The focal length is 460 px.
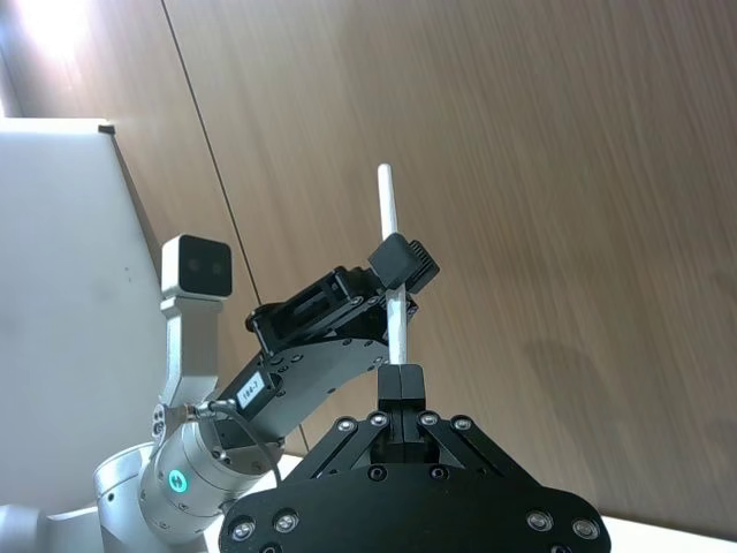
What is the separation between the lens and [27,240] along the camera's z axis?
636mm

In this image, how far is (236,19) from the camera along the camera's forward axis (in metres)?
0.447

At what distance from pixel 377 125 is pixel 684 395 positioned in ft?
0.951

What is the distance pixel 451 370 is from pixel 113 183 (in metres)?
0.623

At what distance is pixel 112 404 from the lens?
688mm

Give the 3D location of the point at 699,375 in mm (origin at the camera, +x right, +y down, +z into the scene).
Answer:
(199, 60, 271)

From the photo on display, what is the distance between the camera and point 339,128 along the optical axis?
40.1 centimetres

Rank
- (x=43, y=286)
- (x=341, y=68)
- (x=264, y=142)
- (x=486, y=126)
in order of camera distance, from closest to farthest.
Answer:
(x=486, y=126) → (x=341, y=68) → (x=264, y=142) → (x=43, y=286)

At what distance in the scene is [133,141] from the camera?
66.1 cm

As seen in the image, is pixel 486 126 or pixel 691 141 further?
pixel 486 126

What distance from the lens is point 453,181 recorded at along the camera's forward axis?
0.342m

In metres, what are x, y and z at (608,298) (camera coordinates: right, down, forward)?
(0.155, 0.015, 0.292)

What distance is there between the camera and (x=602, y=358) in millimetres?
308

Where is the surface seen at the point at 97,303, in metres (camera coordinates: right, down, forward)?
(-0.415, 0.043, 0.689)

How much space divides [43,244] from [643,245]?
73.9 cm

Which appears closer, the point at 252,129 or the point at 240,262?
the point at 252,129

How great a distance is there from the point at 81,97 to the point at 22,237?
0.256 m

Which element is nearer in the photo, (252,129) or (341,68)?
(341,68)

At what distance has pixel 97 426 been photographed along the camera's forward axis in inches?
26.42

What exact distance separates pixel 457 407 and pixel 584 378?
0.122m

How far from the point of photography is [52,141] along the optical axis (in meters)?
0.667

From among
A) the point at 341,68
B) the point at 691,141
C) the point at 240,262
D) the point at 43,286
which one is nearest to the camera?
the point at 691,141

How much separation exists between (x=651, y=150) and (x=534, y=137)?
0.068 meters
